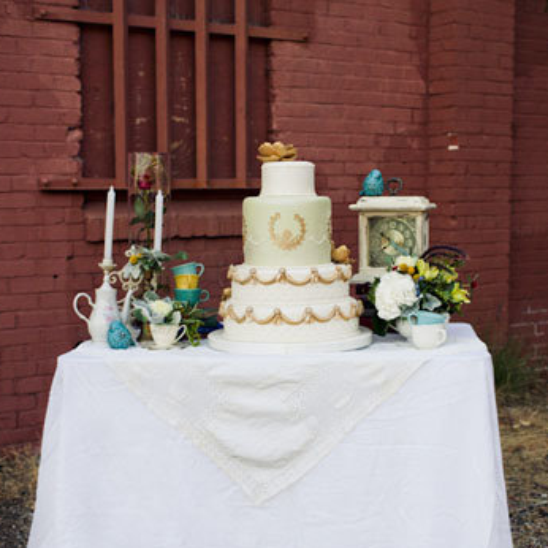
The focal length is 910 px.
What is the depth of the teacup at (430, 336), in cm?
336.3
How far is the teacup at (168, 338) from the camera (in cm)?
337.1
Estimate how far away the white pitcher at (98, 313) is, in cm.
343.4
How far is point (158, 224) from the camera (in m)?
3.501
